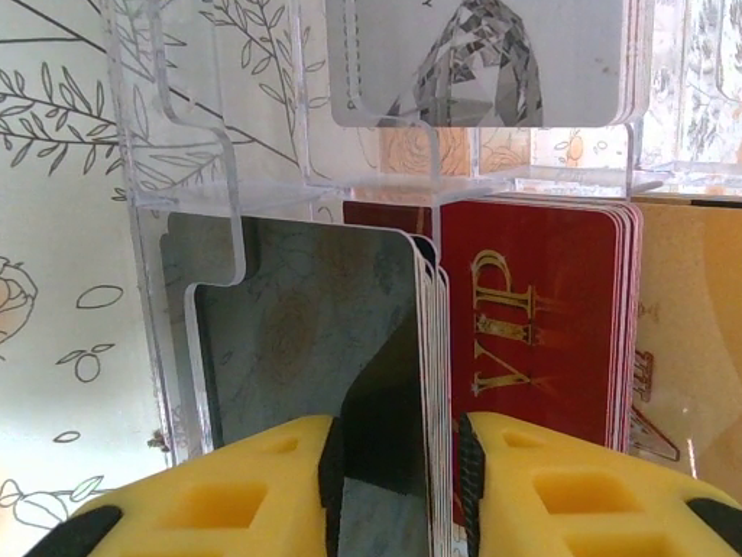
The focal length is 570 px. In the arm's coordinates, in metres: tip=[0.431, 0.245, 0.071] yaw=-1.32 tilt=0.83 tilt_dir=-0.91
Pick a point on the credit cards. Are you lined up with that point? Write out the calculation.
Credit cards: at (564, 355)
Where the gripper would land if lowered vertically: (401, 439)
Gap right in the picture ~ 0.016 m
Gap up in the picture ~ 0.015 m
Picture right, in the arm's axes = (cos(yaw), sin(yaw)) = (cos(-1.32), sin(-1.32)) = (0.248, -0.969)
Picture up, in the arm's axes = (-sin(yaw), cos(yaw)) = (0.969, 0.248)
Move = gap right * picture right + gap up * picture up = 0.016 * (0.248, -0.969) + 0.015 * (0.969, 0.248) = (0.019, -0.012) m
New position = tip + move = (0.431, 0.245) + (0.019, -0.012) = (0.450, 0.233) m
Length of the move = sqrt(0.019**2 + (-0.012)**2) = 0.022 m
Lined up (within 0.02 m)? 0.022 >= 0.02, so no
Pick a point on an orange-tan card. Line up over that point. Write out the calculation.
Orange-tan card: at (722, 340)
Where the gripper would land if lowered vertically: (401, 439)
Gap right in the picture ~ 0.037 m
Gap up in the picture ~ 0.016 m
Picture right, in the arm's axes = (cos(yaw), sin(yaw)) = (cos(-1.32), sin(-1.32)) = (0.248, -0.969)
Picture up, in the arm's axes = (-sin(yaw), cos(yaw)) = (0.969, 0.248)
Move = gap right * picture right + gap up * picture up = 0.037 * (0.248, -0.969) + 0.016 * (0.969, 0.248) = (0.025, -0.032) m
New position = tip + move = (0.431, 0.245) + (0.025, -0.032) = (0.456, 0.213) m
Length of the move = sqrt(0.025**2 + (-0.032)**2) = 0.041 m
Lined up before moving (within 0.02 m)? 0.041 >= 0.02, so no
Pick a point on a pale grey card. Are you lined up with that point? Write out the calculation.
Pale grey card: at (492, 7)
Where the gripper would land if lowered vertically: (401, 439)
Gap right in the picture ~ 0.010 m
Gap up in the picture ~ 0.069 m
Picture right, in the arm's axes = (cos(yaw), sin(yaw)) = (cos(-1.32), sin(-1.32)) = (0.248, -0.969)
Picture up, in the arm's axes = (-sin(yaw), cos(yaw)) = (0.969, 0.248)
Move = gap right * picture right + gap up * picture up = 0.010 * (0.248, -0.969) + 0.069 * (0.969, 0.248) = (0.069, 0.007) m
New position = tip + move = (0.431, 0.245) + (0.069, 0.007) = (0.500, 0.252) m
Length of the move = sqrt(0.069**2 + 0.007**2) = 0.069 m
Lined up (within 0.02 m)? 0.069 >= 0.02, so no
